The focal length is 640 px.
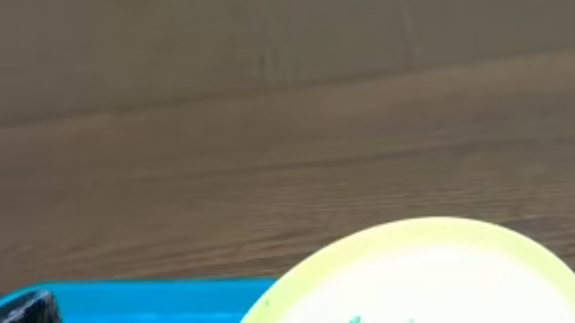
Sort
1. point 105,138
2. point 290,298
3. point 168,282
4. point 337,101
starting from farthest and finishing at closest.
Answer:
1. point 105,138
2. point 337,101
3. point 168,282
4. point 290,298

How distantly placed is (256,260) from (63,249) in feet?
0.616

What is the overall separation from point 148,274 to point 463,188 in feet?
0.759

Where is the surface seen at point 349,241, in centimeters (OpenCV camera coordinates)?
(3.6, 4.5, 36.8)

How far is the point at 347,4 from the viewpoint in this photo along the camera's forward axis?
0.632 meters

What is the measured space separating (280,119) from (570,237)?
1.105 ft

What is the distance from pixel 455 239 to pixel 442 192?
0.344 ft

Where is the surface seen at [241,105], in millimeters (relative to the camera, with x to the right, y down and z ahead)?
(-48, -62, 704)

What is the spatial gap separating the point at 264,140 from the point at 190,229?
0.422ft

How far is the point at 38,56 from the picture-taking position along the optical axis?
825mm

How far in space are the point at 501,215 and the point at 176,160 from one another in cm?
33.8

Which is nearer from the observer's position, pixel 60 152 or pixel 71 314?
pixel 71 314

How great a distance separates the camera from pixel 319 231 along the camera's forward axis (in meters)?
0.456

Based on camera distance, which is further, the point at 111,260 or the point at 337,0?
the point at 337,0

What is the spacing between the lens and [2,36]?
82.9 cm

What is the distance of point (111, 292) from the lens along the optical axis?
0.451 metres

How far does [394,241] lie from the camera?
1.186 feet

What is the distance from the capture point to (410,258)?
0.357 meters

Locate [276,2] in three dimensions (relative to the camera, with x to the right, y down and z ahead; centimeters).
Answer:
(-1.0, -16.6, 66.2)

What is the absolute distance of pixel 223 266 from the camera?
0.458 m

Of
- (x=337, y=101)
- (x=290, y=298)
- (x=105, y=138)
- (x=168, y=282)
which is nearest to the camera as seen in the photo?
(x=290, y=298)

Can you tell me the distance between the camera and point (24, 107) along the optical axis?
34.62 inches

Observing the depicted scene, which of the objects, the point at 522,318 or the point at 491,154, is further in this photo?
the point at 491,154
